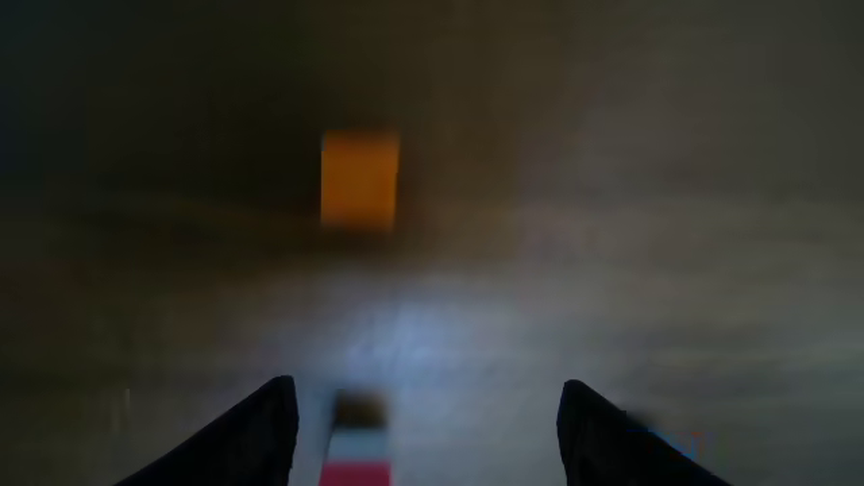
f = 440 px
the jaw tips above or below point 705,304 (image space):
below
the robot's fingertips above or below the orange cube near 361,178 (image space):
below
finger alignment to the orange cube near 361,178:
2.6 cm left and 2.7 cm up
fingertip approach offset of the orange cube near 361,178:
7.5 cm
